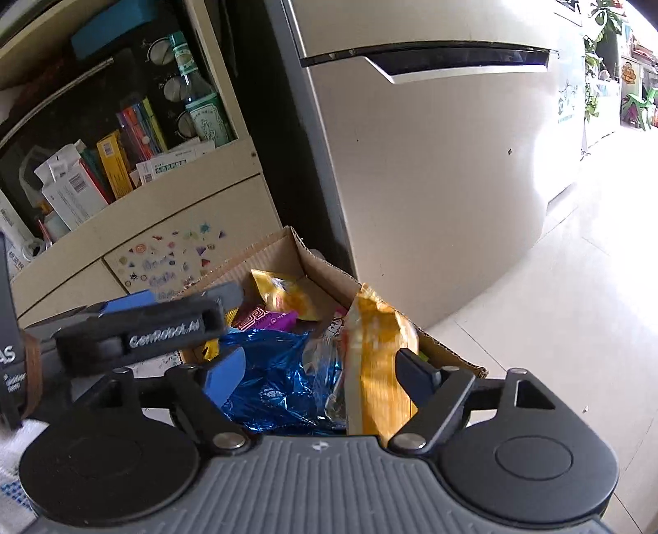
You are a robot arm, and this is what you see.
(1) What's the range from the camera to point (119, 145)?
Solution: 33.2 centimeters
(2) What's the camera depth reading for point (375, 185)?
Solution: 38.5 centimeters
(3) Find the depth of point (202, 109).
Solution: 36.2 centimeters
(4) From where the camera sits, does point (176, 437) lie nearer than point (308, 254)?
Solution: yep
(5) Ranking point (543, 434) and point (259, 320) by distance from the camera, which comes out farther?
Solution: point (259, 320)
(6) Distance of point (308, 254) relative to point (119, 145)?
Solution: 31.5 centimeters
